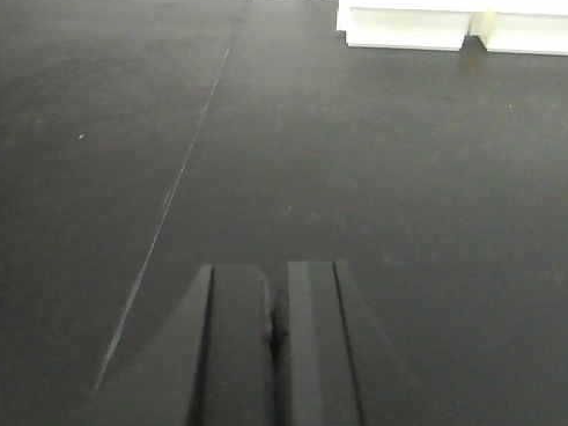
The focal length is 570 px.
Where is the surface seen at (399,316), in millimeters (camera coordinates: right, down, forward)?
(63, 56, 319)

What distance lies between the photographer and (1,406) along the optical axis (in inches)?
10.65

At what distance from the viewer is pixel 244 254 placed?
0.357m

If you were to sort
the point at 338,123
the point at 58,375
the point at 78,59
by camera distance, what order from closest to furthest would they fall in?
the point at 58,375 → the point at 338,123 → the point at 78,59

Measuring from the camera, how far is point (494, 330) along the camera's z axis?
0.314 metres

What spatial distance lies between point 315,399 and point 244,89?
497 mm

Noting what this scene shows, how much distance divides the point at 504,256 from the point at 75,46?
503mm

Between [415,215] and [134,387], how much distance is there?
0.335 metres

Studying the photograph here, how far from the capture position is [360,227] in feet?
1.247

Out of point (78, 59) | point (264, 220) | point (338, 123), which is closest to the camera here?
point (264, 220)

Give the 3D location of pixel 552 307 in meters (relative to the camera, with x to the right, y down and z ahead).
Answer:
(0.149, 0.052, 0.330)

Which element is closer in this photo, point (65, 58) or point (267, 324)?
point (267, 324)

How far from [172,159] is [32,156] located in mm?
108

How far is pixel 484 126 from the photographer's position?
1.640 ft

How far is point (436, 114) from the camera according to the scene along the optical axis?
0.518 m

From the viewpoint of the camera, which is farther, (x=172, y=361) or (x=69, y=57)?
(x=69, y=57)

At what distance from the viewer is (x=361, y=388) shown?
0.078 m

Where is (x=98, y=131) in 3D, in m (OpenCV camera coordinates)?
(-0.155, -0.069, 0.476)

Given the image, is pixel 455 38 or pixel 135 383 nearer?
pixel 135 383

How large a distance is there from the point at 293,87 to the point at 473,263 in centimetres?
27.4

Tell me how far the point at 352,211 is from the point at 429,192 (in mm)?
64

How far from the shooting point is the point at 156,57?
0.612 meters

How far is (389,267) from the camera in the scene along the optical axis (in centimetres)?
35.0
